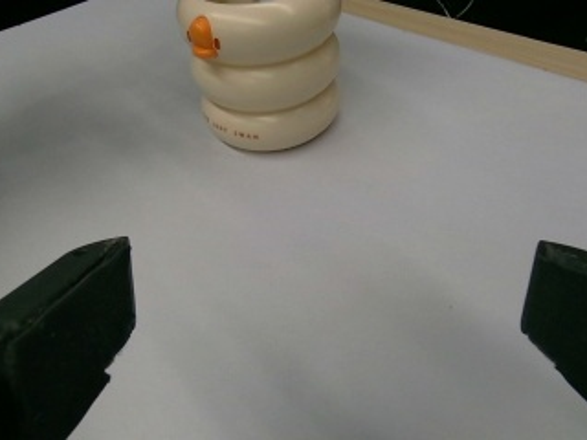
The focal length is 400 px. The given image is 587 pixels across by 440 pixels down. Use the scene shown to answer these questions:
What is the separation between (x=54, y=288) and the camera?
0.066 metres

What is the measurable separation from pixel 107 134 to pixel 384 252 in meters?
0.241

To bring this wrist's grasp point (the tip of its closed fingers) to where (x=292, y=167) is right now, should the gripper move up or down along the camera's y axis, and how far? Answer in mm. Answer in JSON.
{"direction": "up", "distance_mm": 45}

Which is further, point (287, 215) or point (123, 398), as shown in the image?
point (287, 215)

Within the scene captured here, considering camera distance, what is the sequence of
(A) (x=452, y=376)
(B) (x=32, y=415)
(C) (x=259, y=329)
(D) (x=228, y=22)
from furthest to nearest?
(D) (x=228, y=22) → (C) (x=259, y=329) → (A) (x=452, y=376) → (B) (x=32, y=415)

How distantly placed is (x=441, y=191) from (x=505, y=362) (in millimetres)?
108

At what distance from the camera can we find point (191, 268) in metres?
0.224

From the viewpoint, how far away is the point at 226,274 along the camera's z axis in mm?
220

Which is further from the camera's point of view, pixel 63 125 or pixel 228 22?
pixel 63 125

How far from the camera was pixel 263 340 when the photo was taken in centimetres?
19.3

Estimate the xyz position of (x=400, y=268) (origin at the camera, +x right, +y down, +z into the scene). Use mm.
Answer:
(57, 26, 213)

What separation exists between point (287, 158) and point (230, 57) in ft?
0.260

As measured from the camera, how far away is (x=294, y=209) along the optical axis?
0.248m

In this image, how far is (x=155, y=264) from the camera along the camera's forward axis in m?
0.228

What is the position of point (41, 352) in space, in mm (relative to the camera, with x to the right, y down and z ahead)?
(-39, 20, 60)

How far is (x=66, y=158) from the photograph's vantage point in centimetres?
30.4

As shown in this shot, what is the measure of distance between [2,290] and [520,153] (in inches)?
13.07

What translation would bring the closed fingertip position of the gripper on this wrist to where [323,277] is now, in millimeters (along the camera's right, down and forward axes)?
(9, 22, 101)

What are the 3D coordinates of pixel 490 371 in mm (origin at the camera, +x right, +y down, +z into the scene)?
(86, 66, 174)

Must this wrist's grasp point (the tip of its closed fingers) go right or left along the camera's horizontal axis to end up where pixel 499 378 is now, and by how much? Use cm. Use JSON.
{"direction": "right", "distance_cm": 8.2}

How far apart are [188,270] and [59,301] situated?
16.2cm

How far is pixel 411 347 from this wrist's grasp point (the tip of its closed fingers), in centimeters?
10.0

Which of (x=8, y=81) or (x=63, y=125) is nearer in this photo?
(x=63, y=125)

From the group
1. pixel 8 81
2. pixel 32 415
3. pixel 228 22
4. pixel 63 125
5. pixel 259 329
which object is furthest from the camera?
pixel 8 81

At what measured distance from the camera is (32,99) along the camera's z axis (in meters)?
0.369

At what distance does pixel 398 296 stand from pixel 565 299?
128 mm

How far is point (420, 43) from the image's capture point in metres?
0.377
